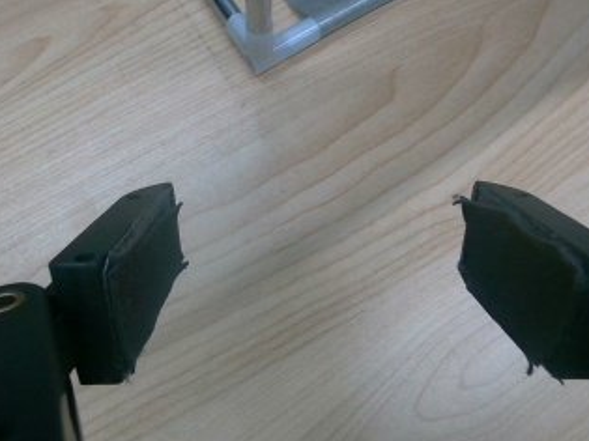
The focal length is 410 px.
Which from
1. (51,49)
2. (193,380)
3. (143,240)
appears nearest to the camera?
(143,240)

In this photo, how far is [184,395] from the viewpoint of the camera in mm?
154

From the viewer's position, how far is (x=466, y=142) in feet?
0.599

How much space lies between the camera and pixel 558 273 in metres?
0.071

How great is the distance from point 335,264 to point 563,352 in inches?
3.96

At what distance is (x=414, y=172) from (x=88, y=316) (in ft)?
0.473

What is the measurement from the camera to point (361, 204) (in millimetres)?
174

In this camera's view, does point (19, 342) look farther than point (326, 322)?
No

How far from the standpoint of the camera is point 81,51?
187 millimetres

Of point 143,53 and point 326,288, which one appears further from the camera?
point 143,53

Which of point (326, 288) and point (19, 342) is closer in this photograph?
point (19, 342)

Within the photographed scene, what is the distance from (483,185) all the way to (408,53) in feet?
0.391

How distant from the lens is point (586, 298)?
2.66 inches

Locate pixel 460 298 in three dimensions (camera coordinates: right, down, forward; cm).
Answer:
(6.8, 3.2, 16.6)

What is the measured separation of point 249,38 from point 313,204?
0.240ft

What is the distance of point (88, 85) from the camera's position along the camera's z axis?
0.183 metres

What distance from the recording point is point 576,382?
0.525 ft

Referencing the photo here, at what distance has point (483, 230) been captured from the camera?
0.093 m

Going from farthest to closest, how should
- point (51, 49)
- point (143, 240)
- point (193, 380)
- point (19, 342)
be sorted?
point (51, 49) → point (193, 380) → point (143, 240) → point (19, 342)

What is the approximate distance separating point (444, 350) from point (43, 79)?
0.209 m

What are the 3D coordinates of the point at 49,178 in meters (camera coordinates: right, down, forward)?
(-0.104, -0.018, 0.172)

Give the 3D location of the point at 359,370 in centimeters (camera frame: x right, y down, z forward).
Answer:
(2.6, 5.9, 15.8)

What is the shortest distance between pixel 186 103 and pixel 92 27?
0.061m
